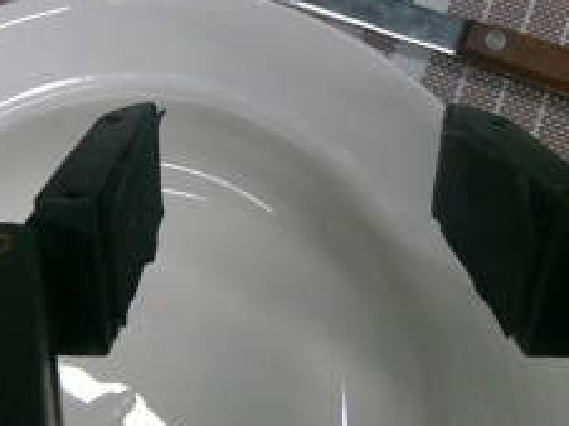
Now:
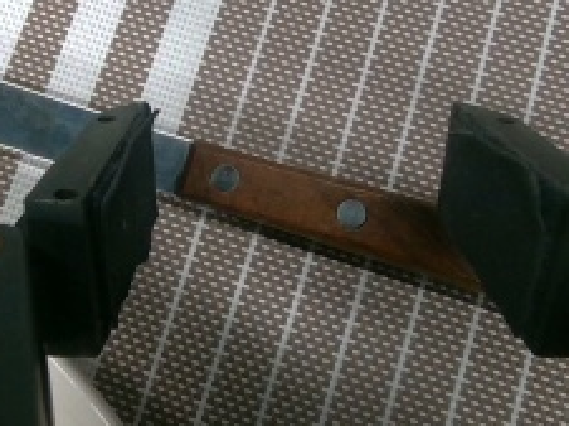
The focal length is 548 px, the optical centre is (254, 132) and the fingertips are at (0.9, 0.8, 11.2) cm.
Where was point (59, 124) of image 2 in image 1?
[382, 8]
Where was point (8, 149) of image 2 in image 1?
[344, 19]
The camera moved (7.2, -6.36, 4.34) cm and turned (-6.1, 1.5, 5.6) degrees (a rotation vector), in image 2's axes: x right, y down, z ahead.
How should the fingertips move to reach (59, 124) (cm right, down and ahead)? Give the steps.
In image 1: (382, 8)
Lens distortion: small
With the camera's turn undone = (382, 8) rotated by (6.1, -1.5, -5.6) degrees = (355, -66)
Parallax in x = 355 - 59 = 296 px
Pixels from centre = 355 - 254 = 101 px
Depth = (focal length × move right - pixels from centre × move ahead) / parallax = (548 × 7.2 - 101 × 4.34) / 296 = (3945.6 - 438.34) / 296 = 3507.26 / 296 = 11.8 cm
Right of the camera = (x - centre x) × depth / focal length = (59 - 254) × 11.8 / 548 = -4.2 cm
Down from the camera = (y - centre y) × depth / focal length = (124 - 132) × 11.8 / 548 = -0.2 cm
From the fingertips = (right, down, depth) - fingertips = (-4.2, -0.2, 11.8) - (0.9, 0.8, 11.2) = (-5.1, -1.0, 0.6) cm
Between the fingers? no
